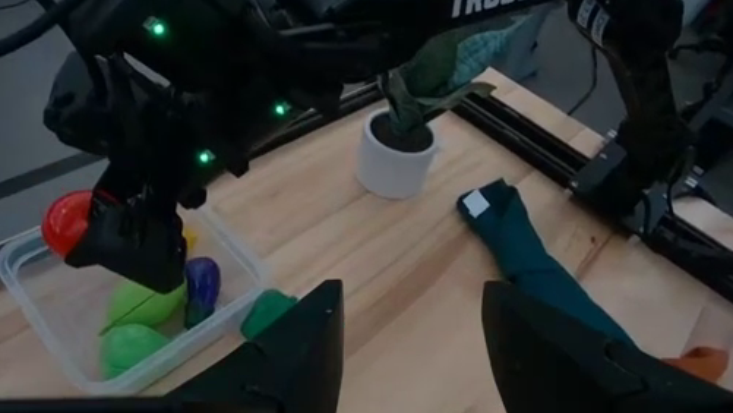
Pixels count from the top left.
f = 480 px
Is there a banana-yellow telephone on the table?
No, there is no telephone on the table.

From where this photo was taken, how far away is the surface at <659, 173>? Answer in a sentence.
The range from the camera to the surface at <659, 173> is 615 millimetres.

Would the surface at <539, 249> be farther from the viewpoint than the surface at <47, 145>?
no

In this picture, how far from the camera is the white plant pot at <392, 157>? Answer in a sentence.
The estimated depth of the white plant pot at <392, 157> from the camera is 573 millimetres.

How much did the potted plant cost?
Can't tell from the photo

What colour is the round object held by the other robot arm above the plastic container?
Red

